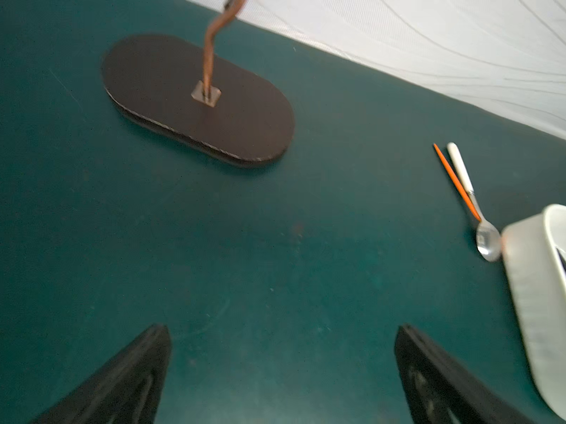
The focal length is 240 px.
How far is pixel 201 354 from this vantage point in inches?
8.01

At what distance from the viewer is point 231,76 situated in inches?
11.09

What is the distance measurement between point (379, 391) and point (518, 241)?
266 mm

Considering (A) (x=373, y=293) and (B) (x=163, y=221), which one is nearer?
(B) (x=163, y=221)

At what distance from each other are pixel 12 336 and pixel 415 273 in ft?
1.24

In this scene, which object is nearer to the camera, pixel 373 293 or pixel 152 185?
pixel 152 185

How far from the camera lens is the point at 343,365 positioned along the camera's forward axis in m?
0.23

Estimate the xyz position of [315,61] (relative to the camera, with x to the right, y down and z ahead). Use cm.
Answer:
(5.1, -22.0, 36.5)

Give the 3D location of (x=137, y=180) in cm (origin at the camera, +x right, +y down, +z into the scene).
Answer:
(-14.3, -2.9, 23.4)

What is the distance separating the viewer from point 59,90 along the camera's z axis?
0.24 metres

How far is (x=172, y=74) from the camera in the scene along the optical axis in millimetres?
257

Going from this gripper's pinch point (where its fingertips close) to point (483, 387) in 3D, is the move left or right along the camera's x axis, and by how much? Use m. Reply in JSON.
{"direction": "right", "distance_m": 0.055}

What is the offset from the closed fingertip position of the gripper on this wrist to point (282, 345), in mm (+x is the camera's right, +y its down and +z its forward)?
(-1, 68, 128)

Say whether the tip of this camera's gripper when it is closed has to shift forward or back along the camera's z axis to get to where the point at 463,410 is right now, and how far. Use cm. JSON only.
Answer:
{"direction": "back", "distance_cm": 3.2}

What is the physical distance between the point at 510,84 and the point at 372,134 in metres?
0.31

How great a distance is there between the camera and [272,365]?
21.6 cm

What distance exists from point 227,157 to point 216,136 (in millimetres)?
23

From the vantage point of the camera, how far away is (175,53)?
26.8cm

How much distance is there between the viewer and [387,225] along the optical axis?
0.30 m

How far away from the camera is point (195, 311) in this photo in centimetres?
21.3

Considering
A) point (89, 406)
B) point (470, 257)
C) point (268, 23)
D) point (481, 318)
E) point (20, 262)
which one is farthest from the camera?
point (268, 23)

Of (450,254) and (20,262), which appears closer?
(20,262)

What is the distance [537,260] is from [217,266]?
0.38m

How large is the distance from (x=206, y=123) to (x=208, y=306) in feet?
0.56

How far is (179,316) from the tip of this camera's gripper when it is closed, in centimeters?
14.8

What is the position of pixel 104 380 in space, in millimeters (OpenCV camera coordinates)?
(-48, 42, 65)

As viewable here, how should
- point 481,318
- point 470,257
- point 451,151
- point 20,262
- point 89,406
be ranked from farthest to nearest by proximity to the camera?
1. point 451,151
2. point 470,257
3. point 481,318
4. point 20,262
5. point 89,406
